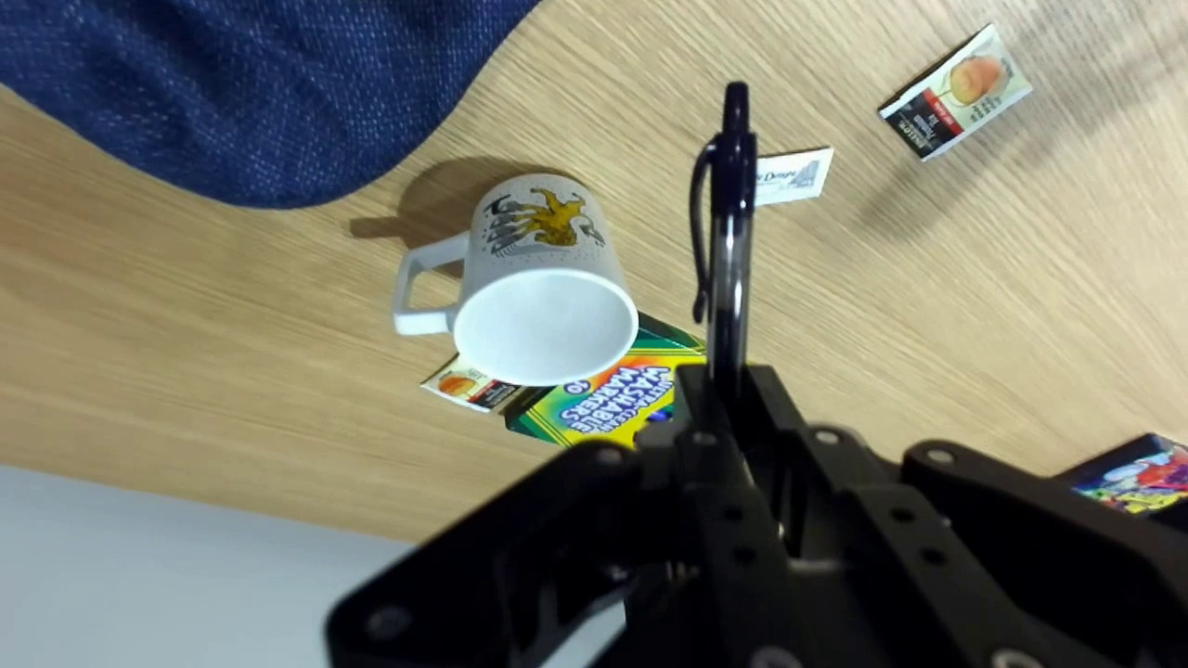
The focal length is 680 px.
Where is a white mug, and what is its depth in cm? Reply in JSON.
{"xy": [542, 318], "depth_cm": 36.7}
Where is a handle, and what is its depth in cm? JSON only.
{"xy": [419, 321], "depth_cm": 37.5}
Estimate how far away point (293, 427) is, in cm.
55.6
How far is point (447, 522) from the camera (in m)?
0.732
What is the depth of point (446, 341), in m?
0.488
